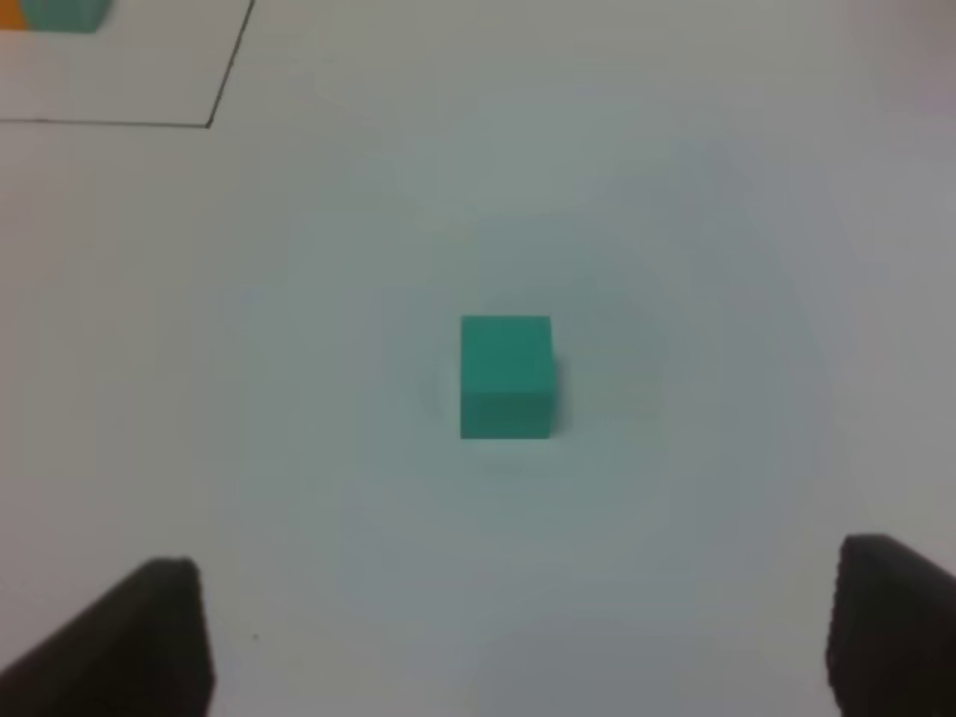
Q: tool tip to the teal cube at <510, 372>, distance please
A rough figure will do.
A: about 0.27 m
